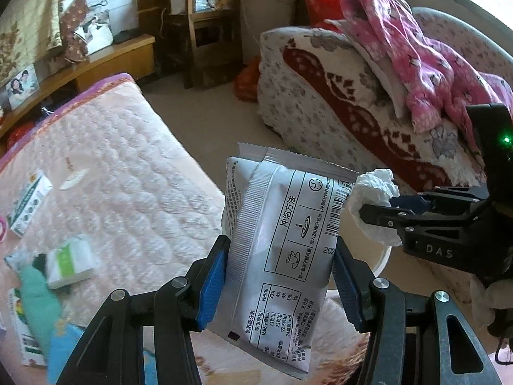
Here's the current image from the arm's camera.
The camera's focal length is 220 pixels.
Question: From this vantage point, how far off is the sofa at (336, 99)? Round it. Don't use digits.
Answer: Sixty-one centimetres.

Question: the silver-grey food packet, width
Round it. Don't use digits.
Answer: Five centimetres.

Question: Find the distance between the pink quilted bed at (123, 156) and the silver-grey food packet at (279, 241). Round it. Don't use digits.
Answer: Thirty-two centimetres.

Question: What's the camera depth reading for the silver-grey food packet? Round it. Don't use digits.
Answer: Ten centimetres.

